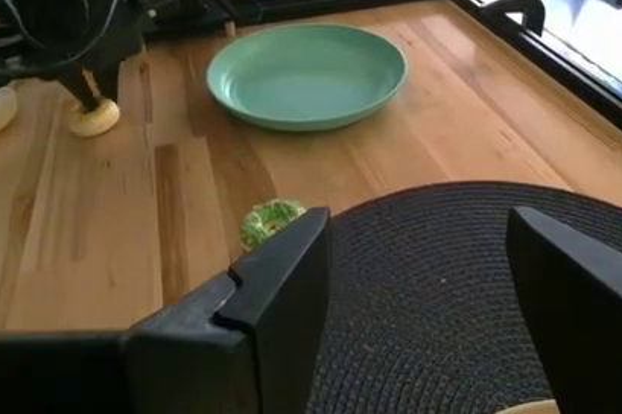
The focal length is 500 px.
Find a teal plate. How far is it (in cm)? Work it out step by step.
Position in the image: (303, 76)
Edges: (207, 77), (403, 77)
Size in the image = 403 − 207 = 196 px
Physical size ≈ 19.5 cm
Depth = focal length × physical size ÷ size in the image = 500 × 19.5 ÷ 196 = 49.7 cm
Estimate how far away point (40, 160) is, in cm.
41.9
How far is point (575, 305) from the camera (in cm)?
7.8
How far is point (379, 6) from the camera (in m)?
0.689
